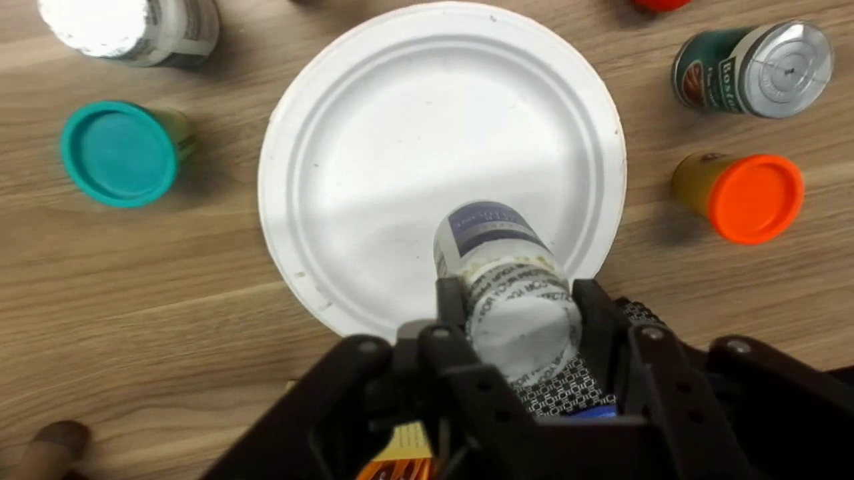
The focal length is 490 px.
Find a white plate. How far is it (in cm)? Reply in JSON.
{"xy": [449, 111], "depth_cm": 29.1}
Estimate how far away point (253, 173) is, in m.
0.295
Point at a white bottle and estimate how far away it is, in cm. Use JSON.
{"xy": [135, 32], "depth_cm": 19.1}
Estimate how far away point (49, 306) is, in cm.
31.3
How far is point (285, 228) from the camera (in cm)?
29.0
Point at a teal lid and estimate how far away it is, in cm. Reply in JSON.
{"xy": [120, 155], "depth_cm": 23.6}
